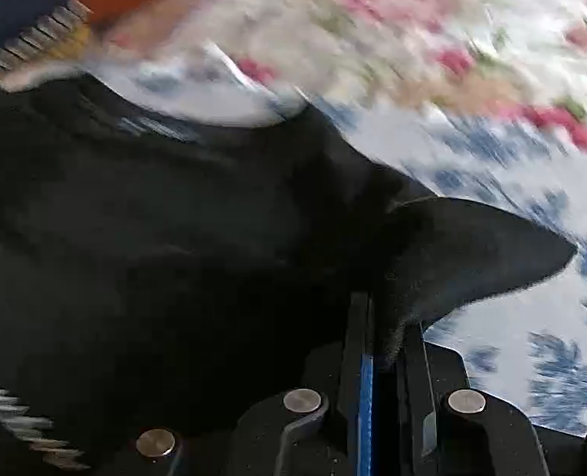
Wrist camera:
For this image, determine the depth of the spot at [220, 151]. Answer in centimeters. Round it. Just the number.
27

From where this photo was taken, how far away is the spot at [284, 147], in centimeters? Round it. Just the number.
26

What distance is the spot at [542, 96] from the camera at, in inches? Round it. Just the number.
26

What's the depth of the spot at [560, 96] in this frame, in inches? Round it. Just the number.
26

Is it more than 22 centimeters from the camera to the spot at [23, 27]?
yes

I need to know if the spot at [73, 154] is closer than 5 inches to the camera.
no

